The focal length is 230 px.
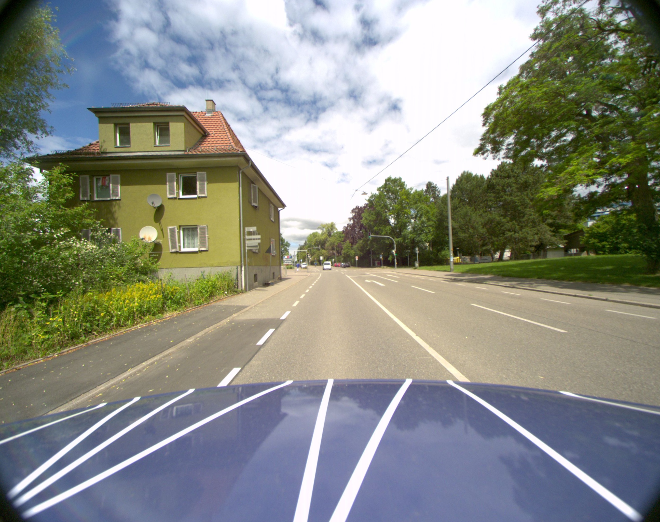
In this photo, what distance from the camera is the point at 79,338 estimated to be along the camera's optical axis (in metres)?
4.65

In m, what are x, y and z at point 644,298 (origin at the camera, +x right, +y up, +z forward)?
(10.80, -1.20, 8.00)

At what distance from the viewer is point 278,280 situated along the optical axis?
65.1ft

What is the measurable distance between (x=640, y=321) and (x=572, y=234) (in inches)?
2069

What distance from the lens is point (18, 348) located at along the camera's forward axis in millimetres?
3706

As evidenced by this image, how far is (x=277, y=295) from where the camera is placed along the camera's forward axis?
1218cm

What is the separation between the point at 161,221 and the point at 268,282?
6.77 meters

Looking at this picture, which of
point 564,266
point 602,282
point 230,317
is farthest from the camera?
point 564,266

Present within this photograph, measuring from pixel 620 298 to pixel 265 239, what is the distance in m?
17.4

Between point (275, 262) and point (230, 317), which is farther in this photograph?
point (275, 262)

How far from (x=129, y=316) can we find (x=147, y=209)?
840cm

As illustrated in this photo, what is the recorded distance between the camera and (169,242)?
11737mm

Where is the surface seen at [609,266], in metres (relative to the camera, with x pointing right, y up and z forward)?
(19.26, -0.23, 16.04)

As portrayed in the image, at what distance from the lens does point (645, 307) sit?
275 inches

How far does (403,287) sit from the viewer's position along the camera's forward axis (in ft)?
44.7

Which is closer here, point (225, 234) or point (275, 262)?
point (225, 234)

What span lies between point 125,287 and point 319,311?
6.38 meters

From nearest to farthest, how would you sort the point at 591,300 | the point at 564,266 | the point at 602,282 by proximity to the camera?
the point at 591,300, the point at 602,282, the point at 564,266

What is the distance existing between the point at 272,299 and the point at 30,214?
24.9 ft

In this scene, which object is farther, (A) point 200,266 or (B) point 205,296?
(A) point 200,266

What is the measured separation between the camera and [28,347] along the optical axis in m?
3.82

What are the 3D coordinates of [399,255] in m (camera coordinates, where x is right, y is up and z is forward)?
(14.51, 1.70, 49.21)

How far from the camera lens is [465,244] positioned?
37.3m
